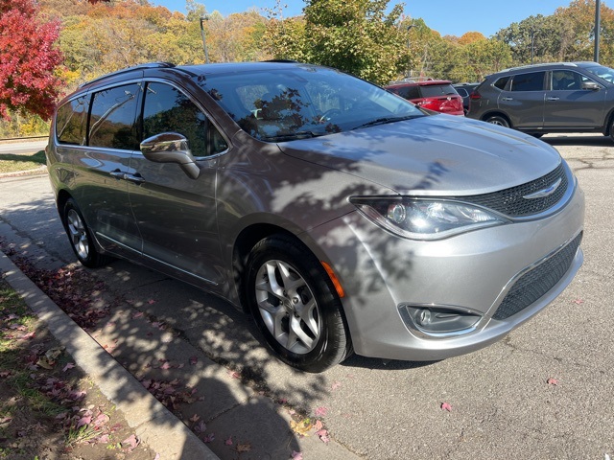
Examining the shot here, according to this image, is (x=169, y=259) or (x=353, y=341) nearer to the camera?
(x=353, y=341)

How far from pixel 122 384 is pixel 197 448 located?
81 cm

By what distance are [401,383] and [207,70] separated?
8.56ft

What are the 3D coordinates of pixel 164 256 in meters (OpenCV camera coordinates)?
(-1.08, 0.20, 3.77)

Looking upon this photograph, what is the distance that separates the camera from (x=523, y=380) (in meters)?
2.74

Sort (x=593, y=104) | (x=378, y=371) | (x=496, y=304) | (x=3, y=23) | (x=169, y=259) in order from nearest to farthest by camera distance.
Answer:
(x=496, y=304)
(x=378, y=371)
(x=169, y=259)
(x=593, y=104)
(x=3, y=23)

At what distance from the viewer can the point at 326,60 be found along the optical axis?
46.7ft

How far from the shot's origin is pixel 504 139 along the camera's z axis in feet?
10.4

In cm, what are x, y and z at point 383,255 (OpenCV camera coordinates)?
(36, 12, 237)

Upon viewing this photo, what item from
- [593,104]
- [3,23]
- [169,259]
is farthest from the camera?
[3,23]

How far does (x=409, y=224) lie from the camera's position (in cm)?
238

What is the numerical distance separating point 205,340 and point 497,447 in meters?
2.06

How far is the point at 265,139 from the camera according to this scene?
304 cm

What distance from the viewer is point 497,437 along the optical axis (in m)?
2.36

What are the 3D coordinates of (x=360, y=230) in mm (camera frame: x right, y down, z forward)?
(259, 2, 2422)

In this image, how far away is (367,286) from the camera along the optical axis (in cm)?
242

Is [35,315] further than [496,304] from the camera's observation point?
Yes

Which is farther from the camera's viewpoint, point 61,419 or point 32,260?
point 32,260

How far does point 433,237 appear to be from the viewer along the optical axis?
7.72 ft

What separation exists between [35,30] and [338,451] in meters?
16.5

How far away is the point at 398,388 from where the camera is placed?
2.81 meters

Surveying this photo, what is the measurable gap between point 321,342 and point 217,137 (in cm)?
145

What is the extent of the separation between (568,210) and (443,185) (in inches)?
36.3
